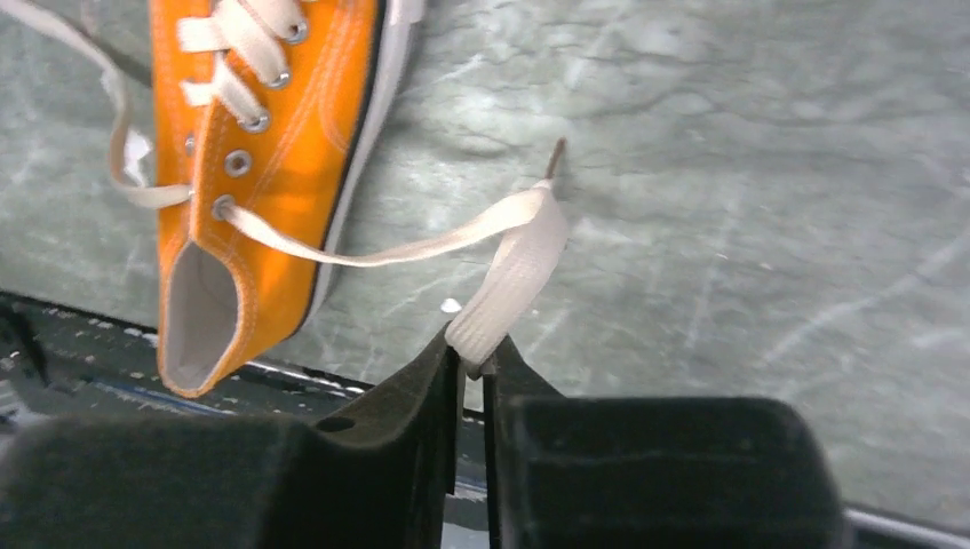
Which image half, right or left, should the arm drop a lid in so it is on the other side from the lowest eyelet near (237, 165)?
Right
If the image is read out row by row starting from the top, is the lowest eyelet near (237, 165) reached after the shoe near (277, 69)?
Yes
